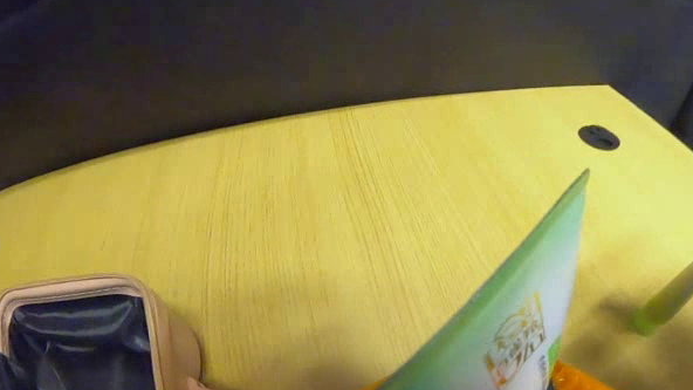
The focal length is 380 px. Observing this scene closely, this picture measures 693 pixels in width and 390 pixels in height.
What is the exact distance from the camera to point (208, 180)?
1.238 ft

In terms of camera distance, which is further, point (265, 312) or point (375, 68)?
point (375, 68)

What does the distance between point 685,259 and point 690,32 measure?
44.2 cm

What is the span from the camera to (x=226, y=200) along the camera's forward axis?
1.180 feet

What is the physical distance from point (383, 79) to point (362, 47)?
0.181 ft

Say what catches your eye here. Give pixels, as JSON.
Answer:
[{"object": "wooden table", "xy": [300, 209]}, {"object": "open pink suitcase", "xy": [77, 349]}, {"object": "big green tube", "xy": [487, 337]}]

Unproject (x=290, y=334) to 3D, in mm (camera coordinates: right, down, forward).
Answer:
(-49, 116, 267)

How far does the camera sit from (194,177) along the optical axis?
1.252 feet

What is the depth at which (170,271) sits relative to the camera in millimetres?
311

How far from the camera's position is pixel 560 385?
0.095 m

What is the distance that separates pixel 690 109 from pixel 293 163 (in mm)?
743

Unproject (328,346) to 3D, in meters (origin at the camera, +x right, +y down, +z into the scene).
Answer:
(-0.021, 0.123, 0.258)

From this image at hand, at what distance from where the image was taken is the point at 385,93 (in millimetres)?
426

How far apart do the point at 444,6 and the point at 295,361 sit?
15.16 inches

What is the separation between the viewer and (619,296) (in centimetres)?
25.2

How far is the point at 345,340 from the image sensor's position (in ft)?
0.852

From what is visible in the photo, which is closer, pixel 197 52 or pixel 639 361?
pixel 639 361
